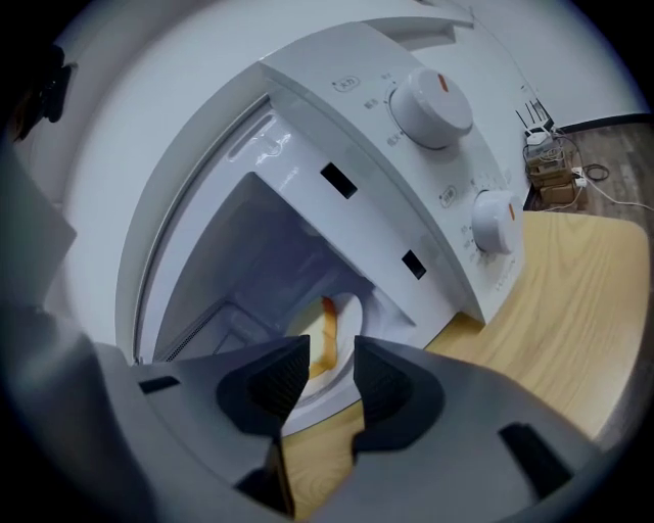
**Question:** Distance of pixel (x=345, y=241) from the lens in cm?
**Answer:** 9 cm

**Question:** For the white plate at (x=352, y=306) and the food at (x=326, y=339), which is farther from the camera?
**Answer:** the white plate

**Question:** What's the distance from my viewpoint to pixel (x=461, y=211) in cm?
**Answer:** 6 cm

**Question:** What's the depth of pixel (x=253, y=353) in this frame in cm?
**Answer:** 7 cm

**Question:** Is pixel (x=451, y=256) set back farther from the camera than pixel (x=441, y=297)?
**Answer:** no

